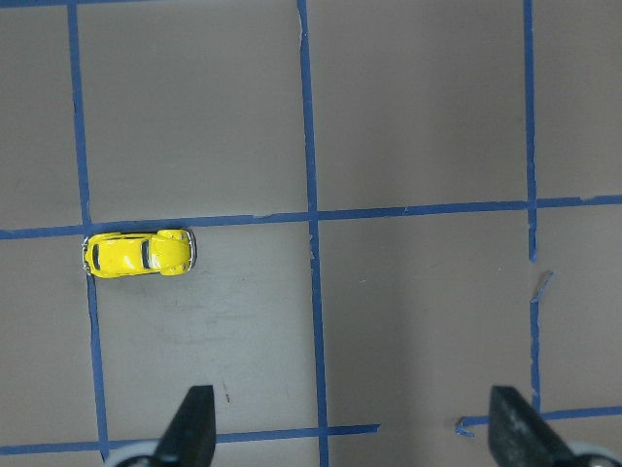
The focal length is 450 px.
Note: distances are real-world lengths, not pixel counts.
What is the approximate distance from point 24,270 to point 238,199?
0.797 ft

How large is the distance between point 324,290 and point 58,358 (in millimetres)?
299

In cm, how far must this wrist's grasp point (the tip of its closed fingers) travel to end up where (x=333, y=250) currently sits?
33.6

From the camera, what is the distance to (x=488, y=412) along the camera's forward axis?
508 mm

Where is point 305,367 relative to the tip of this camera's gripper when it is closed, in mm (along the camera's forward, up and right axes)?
(339, -89, -21)

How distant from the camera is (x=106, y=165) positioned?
19.00 inches

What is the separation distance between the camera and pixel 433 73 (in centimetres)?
48.7

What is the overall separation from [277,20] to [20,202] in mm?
336

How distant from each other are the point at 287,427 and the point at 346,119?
34.6 centimetres

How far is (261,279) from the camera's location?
0.493m

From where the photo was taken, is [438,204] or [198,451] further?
[438,204]

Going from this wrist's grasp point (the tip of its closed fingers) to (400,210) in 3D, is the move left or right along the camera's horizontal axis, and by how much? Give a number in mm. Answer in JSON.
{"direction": "right", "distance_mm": 83}

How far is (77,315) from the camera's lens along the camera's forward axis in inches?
19.27

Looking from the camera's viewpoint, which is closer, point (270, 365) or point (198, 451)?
point (198, 451)

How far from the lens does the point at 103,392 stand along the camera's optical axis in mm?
494

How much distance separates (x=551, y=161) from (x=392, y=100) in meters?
0.189

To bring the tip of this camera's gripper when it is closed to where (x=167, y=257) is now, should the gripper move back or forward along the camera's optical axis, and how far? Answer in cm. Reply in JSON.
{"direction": "forward", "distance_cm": 29.8}

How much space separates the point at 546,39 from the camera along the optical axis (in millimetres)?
489

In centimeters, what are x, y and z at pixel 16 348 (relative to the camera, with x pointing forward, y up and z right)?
(48.8, -12.3, -32.4)

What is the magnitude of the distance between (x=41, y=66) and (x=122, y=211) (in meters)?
0.174

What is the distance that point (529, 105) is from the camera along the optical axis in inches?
19.36

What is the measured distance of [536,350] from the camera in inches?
19.92

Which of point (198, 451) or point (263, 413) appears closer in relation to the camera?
point (198, 451)

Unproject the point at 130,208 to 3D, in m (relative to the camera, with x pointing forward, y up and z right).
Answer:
(0.486, 0.029, -0.197)

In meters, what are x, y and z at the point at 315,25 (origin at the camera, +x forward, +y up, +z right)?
(0.481, 0.223, 0.002)
